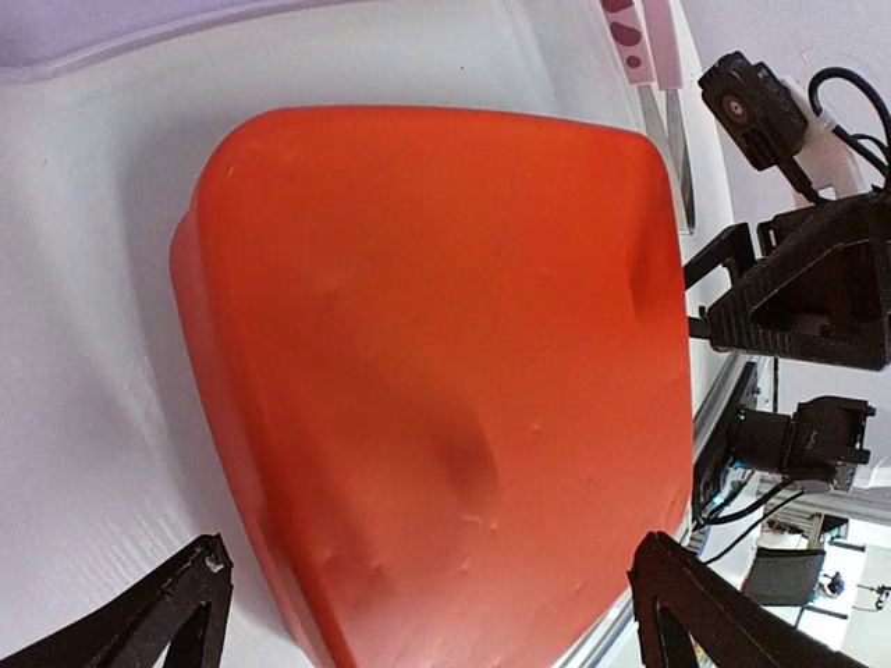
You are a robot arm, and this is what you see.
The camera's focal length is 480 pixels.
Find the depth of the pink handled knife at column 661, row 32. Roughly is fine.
27 centimetres
